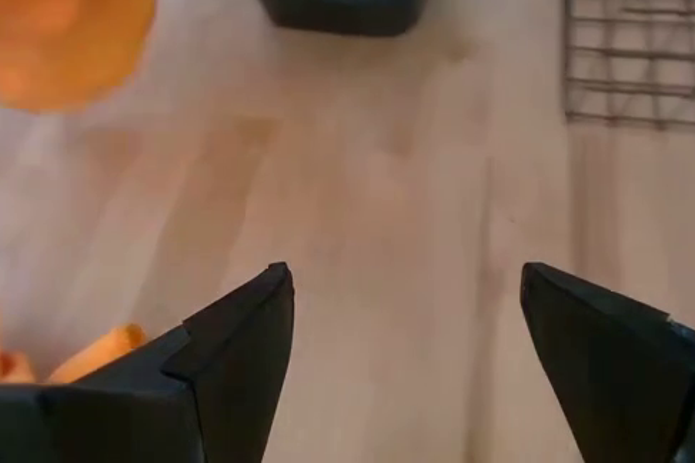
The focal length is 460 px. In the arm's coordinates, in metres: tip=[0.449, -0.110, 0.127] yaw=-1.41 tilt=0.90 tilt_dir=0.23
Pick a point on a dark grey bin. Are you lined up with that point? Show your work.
Dark grey bin: at (331, 6)
Where the gripper would land if lowered straight down: (409, 391)
Error right in the image ~ -0.041 m
Error up in the image ~ 0.247 m
Image right, in the arm's axes = (cos(yaw), sin(yaw)) = (cos(-1.41), sin(-1.41)) = (0.160, -0.987)
Image up, in the arm's axes = (-sin(yaw), cos(yaw)) = (0.987, 0.160)
Move = error right * image right + error up * image up = -0.041 * (0.160, -0.987) + 0.247 * (0.987, 0.160) = (0.237, 0.080) m
Goal = tip + move = (0.449, -0.110) + (0.237, 0.080) = (0.686, -0.030) m
Length of the move = sqrt(0.237**2 + 0.080**2) = 0.250 m
Lined up (within 0.02 m)? 0.250 >= 0.02, so no
